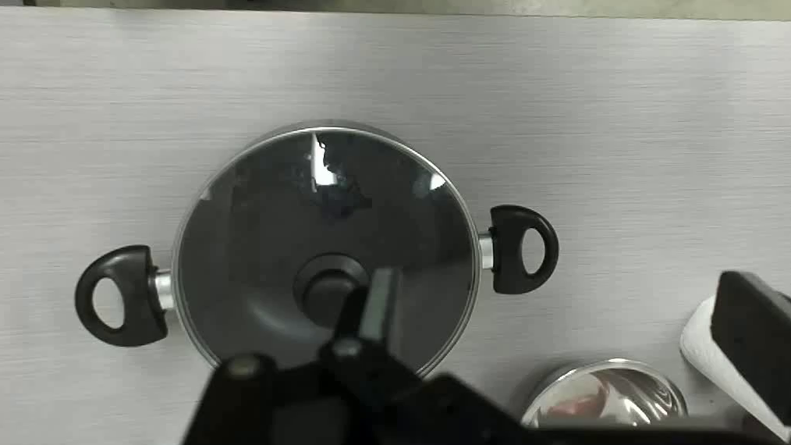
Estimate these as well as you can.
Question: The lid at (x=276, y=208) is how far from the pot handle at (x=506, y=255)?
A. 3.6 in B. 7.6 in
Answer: B.

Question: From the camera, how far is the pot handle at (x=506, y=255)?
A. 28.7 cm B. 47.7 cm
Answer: B.

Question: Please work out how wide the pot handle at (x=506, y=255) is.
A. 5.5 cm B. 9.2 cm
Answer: A.

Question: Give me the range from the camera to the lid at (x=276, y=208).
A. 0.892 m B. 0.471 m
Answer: B.

